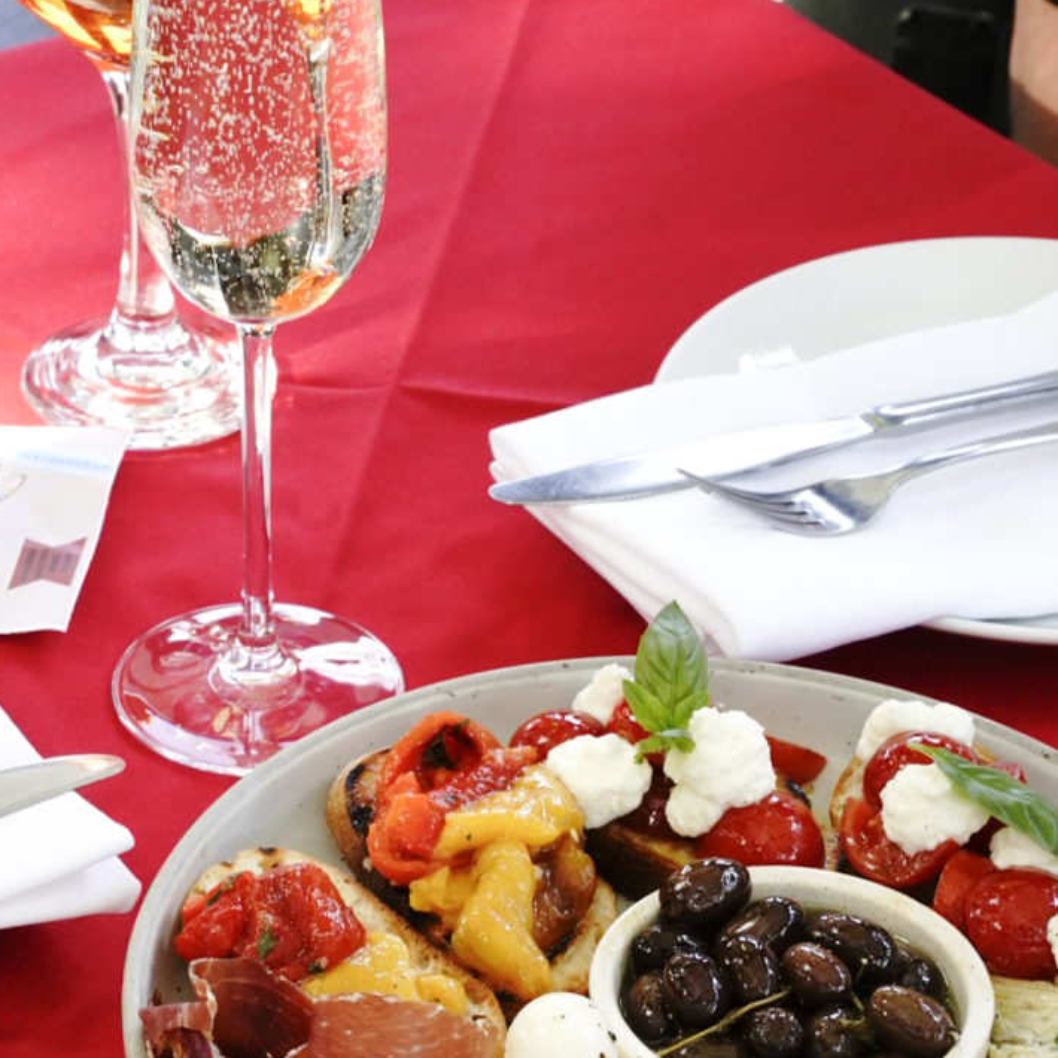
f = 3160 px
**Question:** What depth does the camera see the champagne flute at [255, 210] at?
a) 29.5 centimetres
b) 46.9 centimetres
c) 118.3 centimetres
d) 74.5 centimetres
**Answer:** d

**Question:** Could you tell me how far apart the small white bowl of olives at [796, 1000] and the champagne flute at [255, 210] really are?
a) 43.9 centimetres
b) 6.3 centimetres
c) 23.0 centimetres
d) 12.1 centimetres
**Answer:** c

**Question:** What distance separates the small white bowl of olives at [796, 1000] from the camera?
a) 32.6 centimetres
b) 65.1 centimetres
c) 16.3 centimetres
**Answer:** b

